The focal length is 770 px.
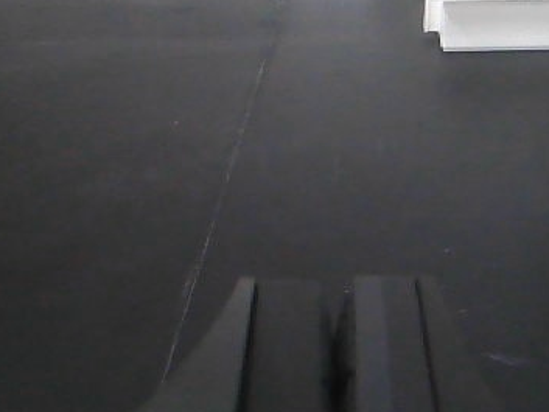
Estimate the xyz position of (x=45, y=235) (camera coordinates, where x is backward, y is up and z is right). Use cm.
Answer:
(-45.6, -1.6, -12.9)

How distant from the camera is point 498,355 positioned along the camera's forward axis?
34.4 cm

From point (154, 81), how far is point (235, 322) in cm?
55.3

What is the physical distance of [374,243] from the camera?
1.390 feet

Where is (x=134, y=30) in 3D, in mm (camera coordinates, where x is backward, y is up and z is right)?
(-743, 169, -135)

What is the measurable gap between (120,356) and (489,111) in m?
0.32

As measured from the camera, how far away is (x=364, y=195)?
1.527ft

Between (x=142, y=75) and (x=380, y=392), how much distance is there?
1.935 feet

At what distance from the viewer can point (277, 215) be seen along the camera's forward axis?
0.46m

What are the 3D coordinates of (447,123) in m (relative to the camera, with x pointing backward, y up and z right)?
(-0.536, 0.058, 0.122)

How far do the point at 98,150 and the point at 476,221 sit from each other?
0.865 ft

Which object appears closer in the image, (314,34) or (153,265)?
(153,265)

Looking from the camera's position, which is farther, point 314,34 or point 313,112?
point 314,34

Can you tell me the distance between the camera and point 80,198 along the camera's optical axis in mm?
489

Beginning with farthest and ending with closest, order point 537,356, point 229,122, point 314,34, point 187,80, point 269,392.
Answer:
1. point 314,34
2. point 187,80
3. point 229,122
4. point 537,356
5. point 269,392

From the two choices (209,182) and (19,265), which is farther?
(209,182)

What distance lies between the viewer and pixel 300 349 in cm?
9.9

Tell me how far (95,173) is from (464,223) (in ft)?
0.79

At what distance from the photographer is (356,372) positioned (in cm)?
9.2

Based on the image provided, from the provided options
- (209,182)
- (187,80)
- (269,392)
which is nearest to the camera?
(269,392)

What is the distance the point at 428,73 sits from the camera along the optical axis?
2.018 feet

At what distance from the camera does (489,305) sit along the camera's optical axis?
1.221 ft

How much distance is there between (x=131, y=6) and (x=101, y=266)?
1.485 feet
